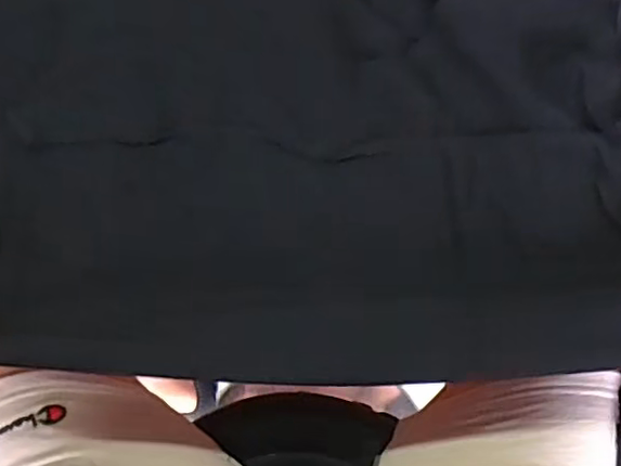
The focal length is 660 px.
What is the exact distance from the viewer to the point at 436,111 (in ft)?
1.346

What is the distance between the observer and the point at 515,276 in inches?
15.35

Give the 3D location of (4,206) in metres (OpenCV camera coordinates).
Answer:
(-0.171, -0.012, 0.388)

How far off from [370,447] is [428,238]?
9.17 inches

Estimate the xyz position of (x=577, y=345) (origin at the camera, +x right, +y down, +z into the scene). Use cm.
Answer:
(15.5, 6.6, 36.8)

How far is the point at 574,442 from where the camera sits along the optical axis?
18.31 inches

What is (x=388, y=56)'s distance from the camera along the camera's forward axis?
41.4 centimetres

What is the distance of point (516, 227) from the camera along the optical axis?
39.5 centimetres

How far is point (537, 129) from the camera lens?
0.401 m

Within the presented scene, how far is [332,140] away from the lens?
40.8cm

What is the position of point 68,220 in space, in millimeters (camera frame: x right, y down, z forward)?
(-138, -4, 392)

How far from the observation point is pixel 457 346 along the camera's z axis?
38.4 cm

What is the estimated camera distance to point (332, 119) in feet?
1.342

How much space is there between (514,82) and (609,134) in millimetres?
64

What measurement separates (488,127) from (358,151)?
79mm
